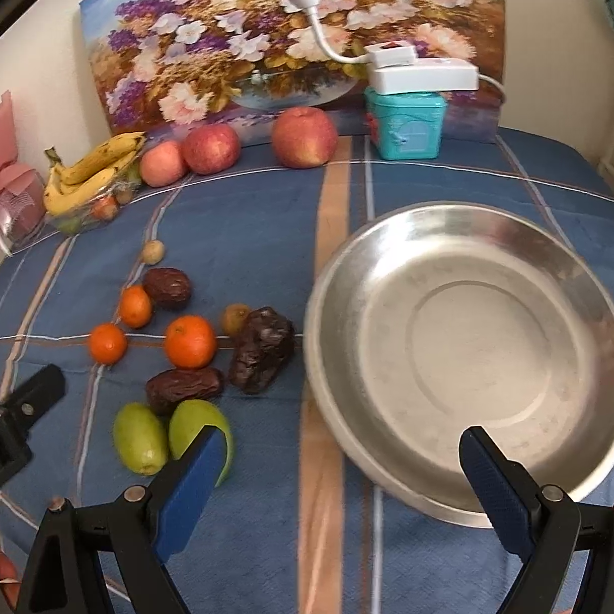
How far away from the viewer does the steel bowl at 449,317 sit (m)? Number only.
0.211
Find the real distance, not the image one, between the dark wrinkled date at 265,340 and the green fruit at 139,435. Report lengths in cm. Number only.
10.4
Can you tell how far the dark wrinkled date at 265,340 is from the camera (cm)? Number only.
18.1
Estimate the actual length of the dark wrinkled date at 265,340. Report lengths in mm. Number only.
52
